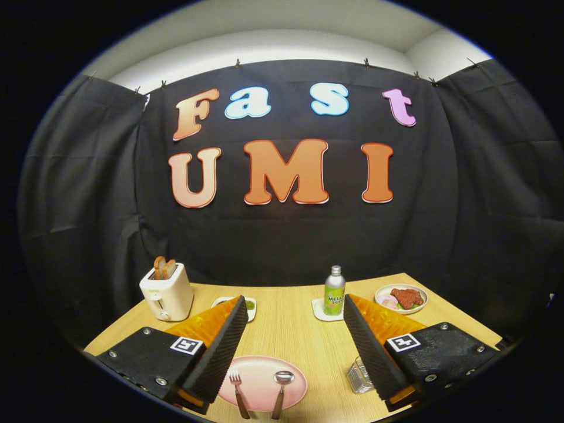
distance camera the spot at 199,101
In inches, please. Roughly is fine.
Approximately 30 in
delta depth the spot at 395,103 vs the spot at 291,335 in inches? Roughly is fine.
Approximately 11 in
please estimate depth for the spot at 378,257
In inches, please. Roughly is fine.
Approximately 30 in
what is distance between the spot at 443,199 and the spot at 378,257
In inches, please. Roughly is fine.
Approximately 20 in
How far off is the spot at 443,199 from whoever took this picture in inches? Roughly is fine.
Approximately 28 in
